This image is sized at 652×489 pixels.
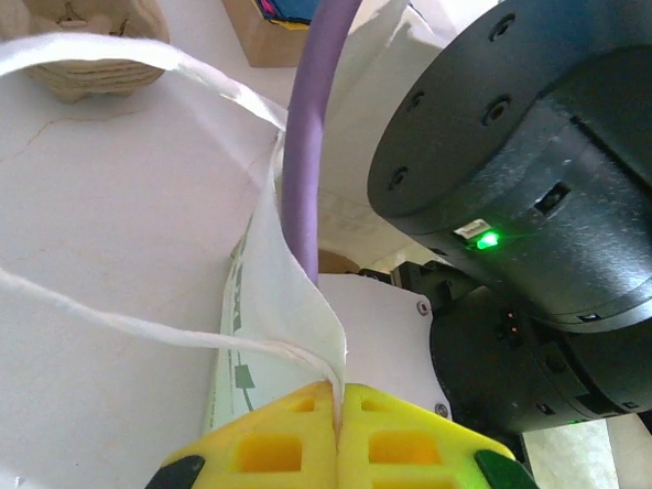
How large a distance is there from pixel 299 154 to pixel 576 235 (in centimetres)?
5.9

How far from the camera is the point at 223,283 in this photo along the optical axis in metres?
0.346

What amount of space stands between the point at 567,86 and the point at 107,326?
0.308m

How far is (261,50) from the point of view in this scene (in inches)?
16.79

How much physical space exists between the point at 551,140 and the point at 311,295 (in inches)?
2.18

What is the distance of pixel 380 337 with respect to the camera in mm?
157

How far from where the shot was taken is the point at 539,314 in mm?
110

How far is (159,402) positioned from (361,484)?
0.909 ft

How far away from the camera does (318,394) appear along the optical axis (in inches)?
3.35

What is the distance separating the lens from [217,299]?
1.113ft

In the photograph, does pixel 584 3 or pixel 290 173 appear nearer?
pixel 584 3

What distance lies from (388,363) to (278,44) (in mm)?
366

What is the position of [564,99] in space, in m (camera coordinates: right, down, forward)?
(0.039, -0.024, 0.070)

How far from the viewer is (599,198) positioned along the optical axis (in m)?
0.081

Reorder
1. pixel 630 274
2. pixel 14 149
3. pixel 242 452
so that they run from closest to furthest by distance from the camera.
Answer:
pixel 242 452 < pixel 630 274 < pixel 14 149

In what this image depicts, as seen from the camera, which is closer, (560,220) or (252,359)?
(560,220)

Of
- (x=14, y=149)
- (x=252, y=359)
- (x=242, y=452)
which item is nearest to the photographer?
(x=242, y=452)

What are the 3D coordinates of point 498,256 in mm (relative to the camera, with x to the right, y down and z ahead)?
(37, 2, 91)

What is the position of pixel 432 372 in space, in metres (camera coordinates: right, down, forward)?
(0.040, 0.048, 0.162)

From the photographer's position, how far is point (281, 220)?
0.098 m

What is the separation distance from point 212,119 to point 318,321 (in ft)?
1.139

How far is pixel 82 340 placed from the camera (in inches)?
11.32

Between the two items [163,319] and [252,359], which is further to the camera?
[163,319]
